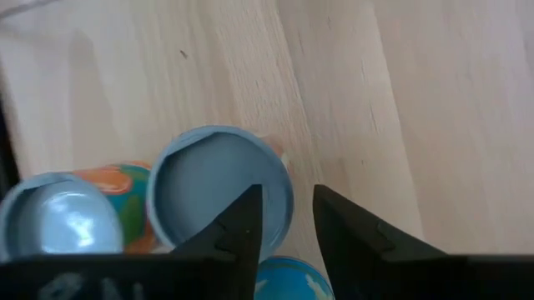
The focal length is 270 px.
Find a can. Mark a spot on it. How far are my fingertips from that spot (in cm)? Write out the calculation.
Where the fingertips would meet: pixel (292, 195), depth ≈ 10.9 cm
Can: pixel (218, 159), depth ≈ 11.6 cm
Ahead = object depth - fingertip depth = 11.6 - 10.9 = 0.7 cm
Right of the fingertips ≈ -3.1 cm
Down from the fingertips ≈ -1.4 cm
Straight-line distance = √(ahead² + right² + down²) = √(0.7² + (-3.1)² + (-1.4)²) = 3.5 cm
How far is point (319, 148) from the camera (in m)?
0.207
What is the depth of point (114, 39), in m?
0.177
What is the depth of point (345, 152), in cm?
20.5
